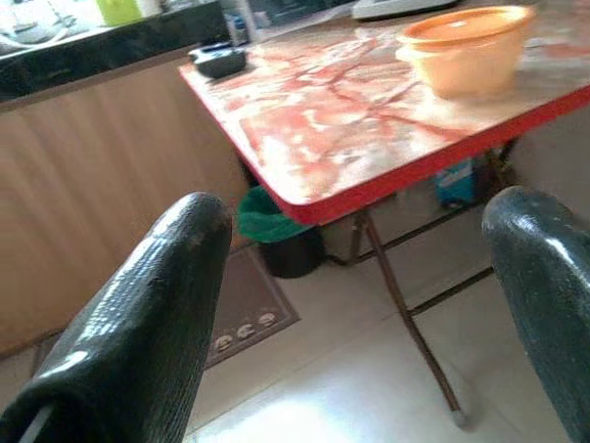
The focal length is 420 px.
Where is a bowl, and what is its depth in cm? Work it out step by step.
Pixel: (465, 46)
Endpoints: (399, 59), (522, 47)
Size in the image = √((522 - 399)² + (59 - 47)²) = 124 px
Physical size ≈ 11.1 cm
Distance from the camera = focal length × physical size / size in the image = 420 × 11.1 / 124 = 37.6 cm
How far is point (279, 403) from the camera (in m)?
0.949
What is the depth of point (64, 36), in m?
1.344
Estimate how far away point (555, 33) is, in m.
0.513
